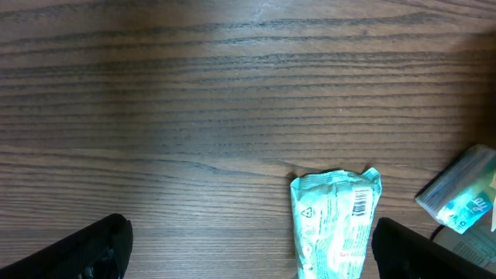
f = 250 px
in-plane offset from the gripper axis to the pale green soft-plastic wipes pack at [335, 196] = right by 7.0cm and down by 5.6cm
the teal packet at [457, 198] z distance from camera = 21.8cm
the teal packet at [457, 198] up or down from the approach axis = down
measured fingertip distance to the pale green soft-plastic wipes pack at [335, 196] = 12.7cm
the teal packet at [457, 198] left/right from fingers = right by 18.3cm
